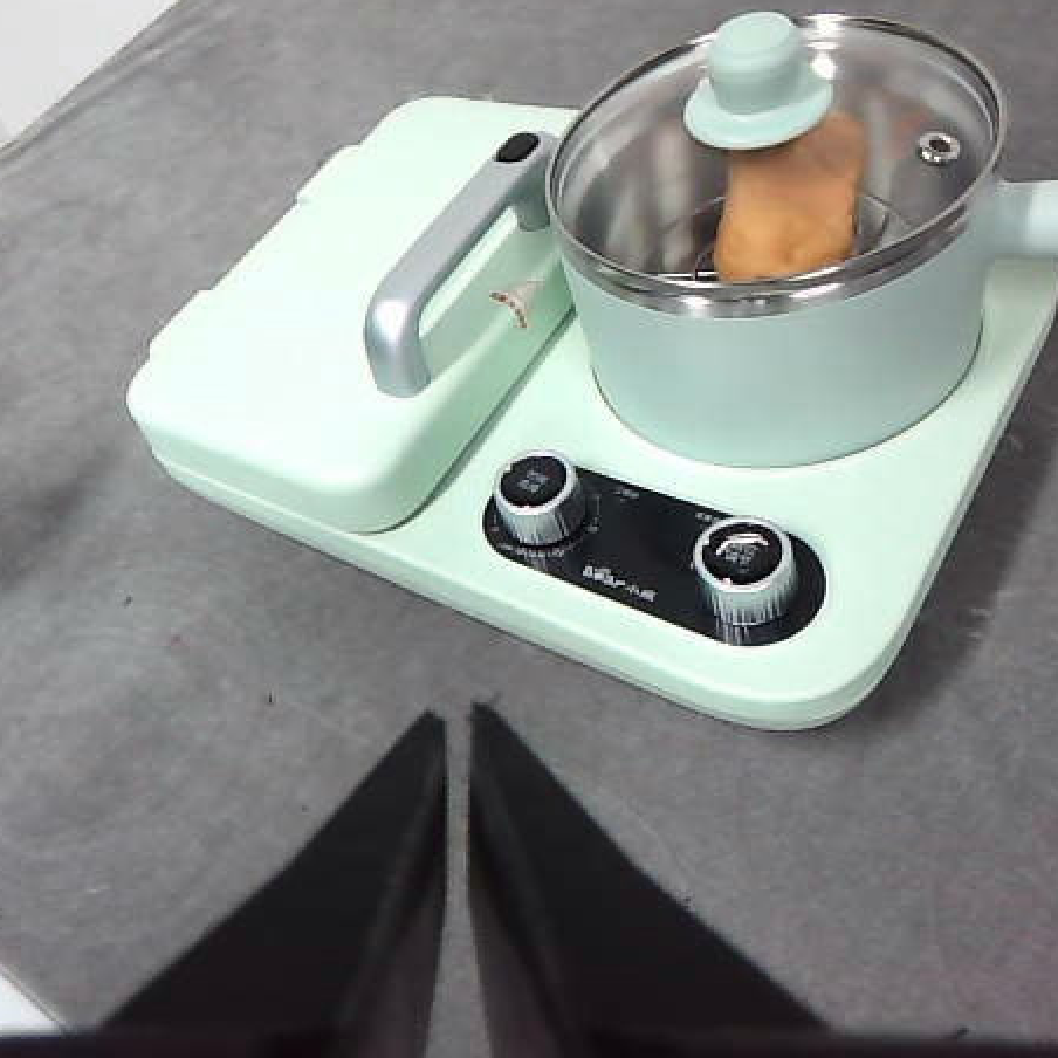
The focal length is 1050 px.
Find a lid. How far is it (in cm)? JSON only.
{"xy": [633, 181], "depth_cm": 41.5}
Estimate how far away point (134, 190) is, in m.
0.793
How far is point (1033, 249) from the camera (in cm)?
36.7
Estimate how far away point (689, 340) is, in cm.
36.6
